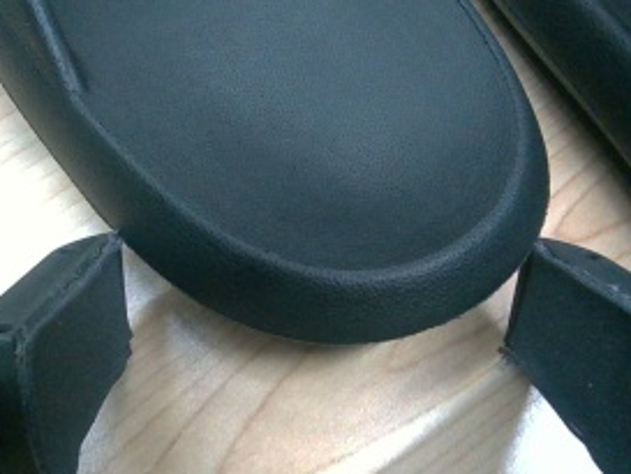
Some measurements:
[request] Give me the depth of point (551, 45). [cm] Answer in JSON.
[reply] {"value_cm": 12.8}
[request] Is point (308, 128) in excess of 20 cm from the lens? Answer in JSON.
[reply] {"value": false}
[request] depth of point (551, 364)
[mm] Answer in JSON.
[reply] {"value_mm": 83}
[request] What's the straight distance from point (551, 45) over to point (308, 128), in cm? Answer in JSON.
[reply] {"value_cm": 7.2}
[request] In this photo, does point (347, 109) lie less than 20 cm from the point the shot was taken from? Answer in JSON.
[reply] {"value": true}
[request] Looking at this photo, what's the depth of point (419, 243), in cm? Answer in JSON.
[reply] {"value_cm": 8.3}
